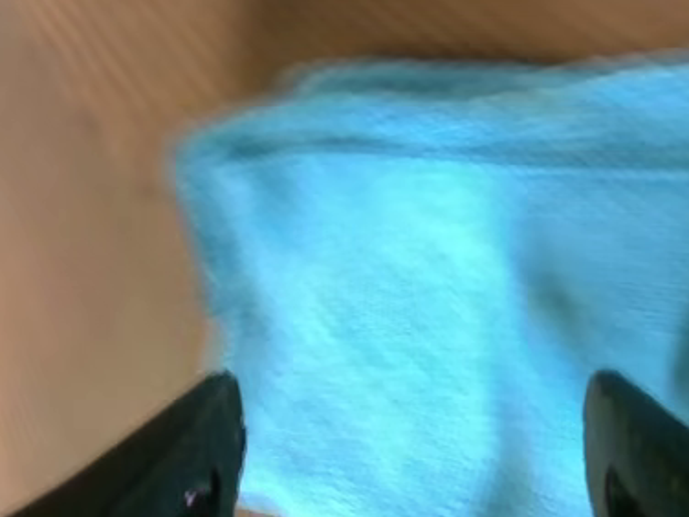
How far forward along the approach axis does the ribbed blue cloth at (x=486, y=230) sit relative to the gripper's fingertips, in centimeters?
6.4 cm ahead.
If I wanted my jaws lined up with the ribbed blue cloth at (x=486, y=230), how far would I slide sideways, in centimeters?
Roughly 2.1 cm right.
